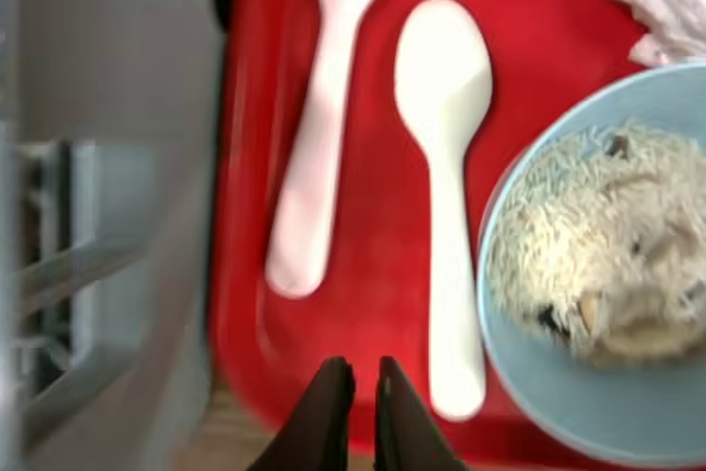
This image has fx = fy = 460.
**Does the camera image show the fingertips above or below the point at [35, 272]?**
below

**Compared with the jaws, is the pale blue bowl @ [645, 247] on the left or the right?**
right

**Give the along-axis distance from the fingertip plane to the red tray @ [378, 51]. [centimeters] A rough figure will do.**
10 centimetres

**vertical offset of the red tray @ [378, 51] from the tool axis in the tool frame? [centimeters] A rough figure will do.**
up 5 centimetres

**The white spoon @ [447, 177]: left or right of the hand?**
right

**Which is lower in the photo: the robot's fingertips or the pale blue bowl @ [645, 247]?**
the robot's fingertips

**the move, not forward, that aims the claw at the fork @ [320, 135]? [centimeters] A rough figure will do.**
left 2 centimetres, up 3 centimetres

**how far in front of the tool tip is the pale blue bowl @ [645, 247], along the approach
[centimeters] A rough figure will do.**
7 centimetres

